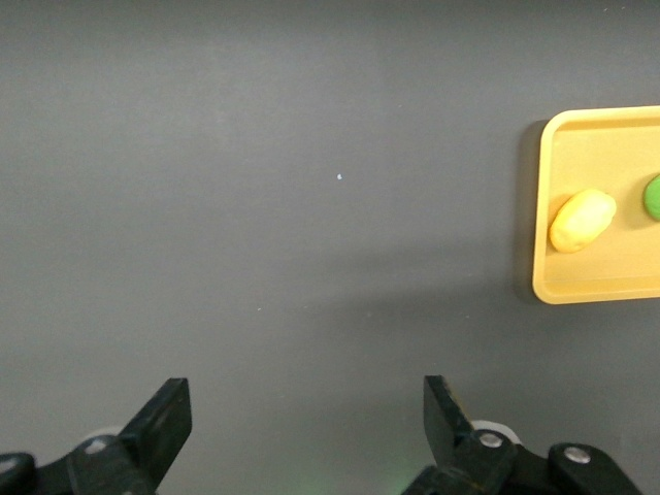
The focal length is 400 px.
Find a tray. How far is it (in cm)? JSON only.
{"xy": [547, 205], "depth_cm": 53.5}
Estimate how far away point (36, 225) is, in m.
0.544
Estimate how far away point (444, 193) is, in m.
0.557
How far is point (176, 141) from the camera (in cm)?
52.7
